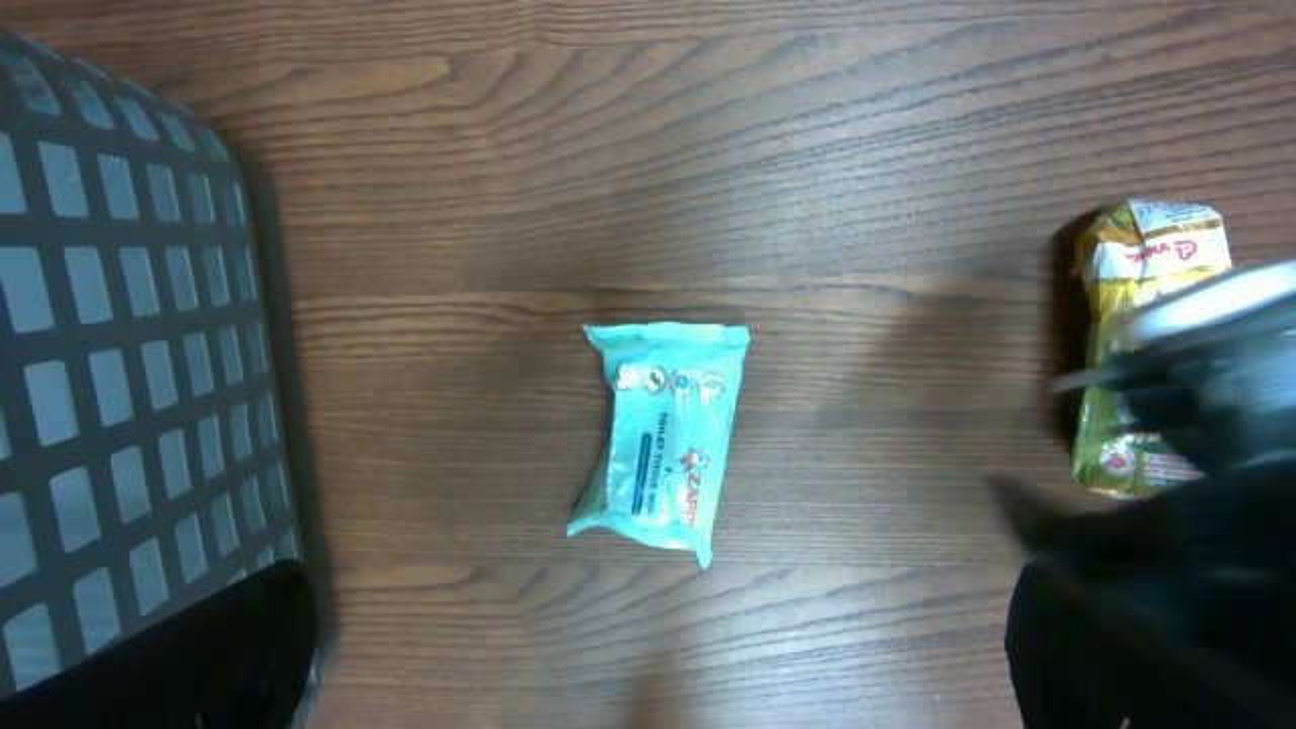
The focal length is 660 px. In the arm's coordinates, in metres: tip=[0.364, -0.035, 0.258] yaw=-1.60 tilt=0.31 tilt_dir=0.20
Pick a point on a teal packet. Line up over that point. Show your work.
Teal packet: pixel (673, 363)
Spot straight below the gripper: (685, 355)
Offset right in the image ≈ -0.006 m
Offset up in the image ≈ -0.004 m
Image right, in the arm's axes = (cos(yaw), sin(yaw)) = (cos(-1.60), sin(-1.60)) = (-0.029, -1.000)
Image up, in the arm's axes = (-sin(yaw), cos(yaw)) = (1.000, -0.029)
Move = offset right · image right + offset up · image up = -0.006 · (-0.029, -1.000) + (-0.004) · (1.000, -0.029) = (-0.004, 0.006) m
Goal = tip + move = (0.364, -0.035) + (-0.004, 0.006) = (0.360, -0.029) m
Distance to move = √((-0.004)² + 0.006²) = 0.007 m
Lined up before the move (within 0.02 m)? 0.007 < 0.02, so yes
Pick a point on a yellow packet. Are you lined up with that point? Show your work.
Yellow packet: pixel (1155, 244)
Spot straight below the gripper: (685, 355)
Offset right in the image ≈ 0.215 m
Offset up in the image ≈ 0.060 m
Image right, in the arm's axes = (cos(yaw), sin(yaw)) = (cos(-1.60), sin(-1.60)) = (-0.029, -1.000)
Image up, in the arm's axes = (-sin(yaw), cos(yaw)) = (1.000, -0.029)
Move = offset right · image right + offset up · image up = 0.215 · (-0.029, -1.000) + 0.060 · (1.000, -0.029) = (0.054, -0.217) m
Goal = tip + move = (0.364, -0.035) + (0.054, -0.217) = (0.418, -0.252) m
Distance to move = √(0.054² + (-0.217)²) = 0.224 m
Lined up (within 0.02 m)? 0.224 ≥ 0.02, so no
